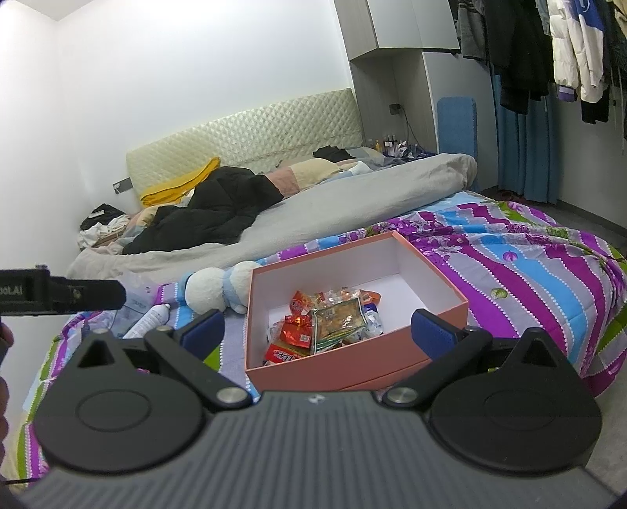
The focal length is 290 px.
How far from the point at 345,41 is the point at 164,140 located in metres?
1.583

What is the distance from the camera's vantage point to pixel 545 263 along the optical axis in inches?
21.47

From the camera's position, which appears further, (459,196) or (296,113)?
(296,113)

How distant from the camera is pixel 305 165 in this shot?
1476 millimetres

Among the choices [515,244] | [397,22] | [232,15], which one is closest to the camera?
[515,244]

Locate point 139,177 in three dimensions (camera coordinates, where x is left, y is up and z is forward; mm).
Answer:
(1356, 492, 1869)

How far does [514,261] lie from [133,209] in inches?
96.23

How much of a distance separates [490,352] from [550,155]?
8.257 feet

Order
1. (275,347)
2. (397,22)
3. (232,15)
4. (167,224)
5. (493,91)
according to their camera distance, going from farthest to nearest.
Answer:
(493,91) > (232,15) > (397,22) > (167,224) > (275,347)

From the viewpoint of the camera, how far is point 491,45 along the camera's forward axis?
3.272ft

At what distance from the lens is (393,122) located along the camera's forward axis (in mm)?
2254

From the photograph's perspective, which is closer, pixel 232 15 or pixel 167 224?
pixel 167 224

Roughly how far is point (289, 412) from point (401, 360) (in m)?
0.396

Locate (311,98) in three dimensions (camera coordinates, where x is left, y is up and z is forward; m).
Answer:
(0.053, 1.084, 2.012)

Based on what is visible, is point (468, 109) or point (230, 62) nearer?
point (468, 109)

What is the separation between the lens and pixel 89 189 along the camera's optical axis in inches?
71.74

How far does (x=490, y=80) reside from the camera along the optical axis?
6.159 feet

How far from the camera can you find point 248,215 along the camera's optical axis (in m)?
1.117

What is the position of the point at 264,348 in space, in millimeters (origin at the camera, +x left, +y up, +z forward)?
(103, -201, 521)

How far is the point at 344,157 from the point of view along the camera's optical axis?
164.3 centimetres

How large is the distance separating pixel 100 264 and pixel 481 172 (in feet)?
8.830

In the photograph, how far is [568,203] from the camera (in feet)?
5.735

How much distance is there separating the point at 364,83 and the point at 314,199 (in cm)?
151.2
